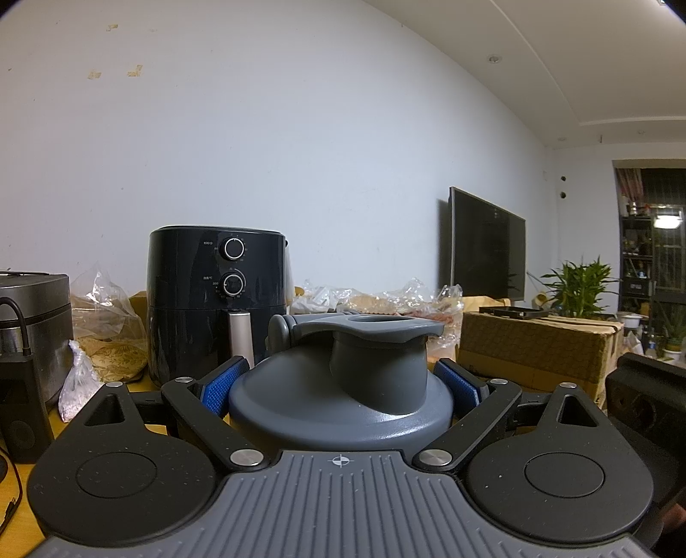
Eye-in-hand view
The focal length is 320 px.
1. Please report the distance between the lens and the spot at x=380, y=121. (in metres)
Close to 1.242 m.
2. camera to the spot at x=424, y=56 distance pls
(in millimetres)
Its depth is about 1412 mm.
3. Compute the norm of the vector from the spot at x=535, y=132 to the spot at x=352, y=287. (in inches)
That's roughly 101.5 in.
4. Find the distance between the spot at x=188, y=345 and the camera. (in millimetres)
456 mm, roughly.
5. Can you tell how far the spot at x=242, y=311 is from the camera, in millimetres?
The camera is 467 mm from the spot at x=242, y=311.
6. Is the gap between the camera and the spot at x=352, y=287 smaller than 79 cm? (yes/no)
No.
